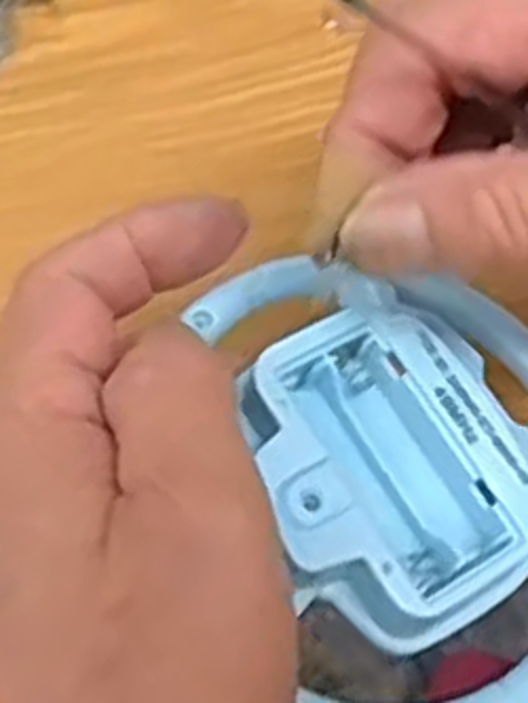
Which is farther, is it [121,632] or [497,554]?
[497,554]

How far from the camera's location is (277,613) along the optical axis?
0.213m

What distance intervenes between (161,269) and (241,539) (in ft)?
0.250

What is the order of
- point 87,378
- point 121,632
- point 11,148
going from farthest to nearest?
point 11,148, point 87,378, point 121,632

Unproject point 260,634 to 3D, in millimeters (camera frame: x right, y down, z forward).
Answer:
(0, 44, 210)

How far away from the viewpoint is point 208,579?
0.208 m

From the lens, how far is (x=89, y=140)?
350 millimetres

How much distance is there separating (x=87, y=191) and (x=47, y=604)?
162 millimetres

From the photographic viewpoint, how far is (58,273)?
25.4 cm

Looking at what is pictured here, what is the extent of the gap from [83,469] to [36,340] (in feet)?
0.101

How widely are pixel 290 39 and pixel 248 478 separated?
18.1 centimetres

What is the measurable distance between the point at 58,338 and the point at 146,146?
0.395 feet

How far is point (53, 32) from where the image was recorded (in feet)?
1.186

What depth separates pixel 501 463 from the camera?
0.254m

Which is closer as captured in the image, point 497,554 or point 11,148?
point 497,554

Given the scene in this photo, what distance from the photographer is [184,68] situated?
1.183 feet

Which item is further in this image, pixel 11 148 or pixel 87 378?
pixel 11 148

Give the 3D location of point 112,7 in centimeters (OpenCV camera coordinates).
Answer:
(-4.5, -10.1, 36.6)

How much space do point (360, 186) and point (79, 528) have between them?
0.248 ft

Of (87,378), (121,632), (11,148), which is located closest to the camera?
(121,632)

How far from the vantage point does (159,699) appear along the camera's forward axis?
19.9 cm

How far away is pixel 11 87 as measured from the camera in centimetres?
35.4

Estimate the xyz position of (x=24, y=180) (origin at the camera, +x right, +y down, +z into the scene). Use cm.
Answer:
(-6.5, -4.6, 34.5)
